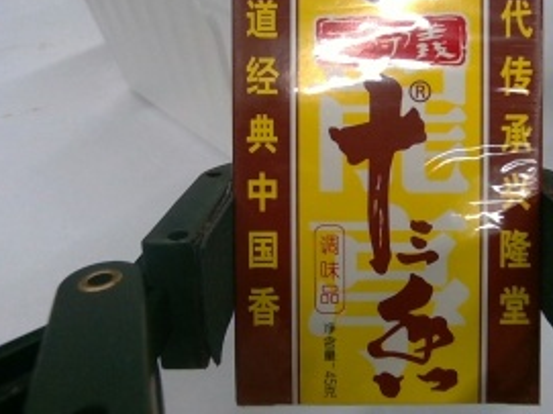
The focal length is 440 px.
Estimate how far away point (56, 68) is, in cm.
27.6
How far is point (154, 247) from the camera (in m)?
0.062
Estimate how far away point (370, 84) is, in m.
0.078
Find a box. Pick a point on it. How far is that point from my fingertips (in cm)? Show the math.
Where the fingertips would meet: pixel (376, 198), depth: about 11.4 cm
Box: pixel (388, 13), depth: about 7.8 cm
Ahead = object depth - fingertip depth = 7.8 - 11.4 = -3.6 cm
Right of the fingertips: about -0.1 cm
Down from the fingertips: about -3.5 cm
Straight-line distance = sqrt(ahead^2 + right^2 + down^2) = sqrt((-3.6)^2 + (-0.1)^2 + (-3.5)^2) = 5.0 cm
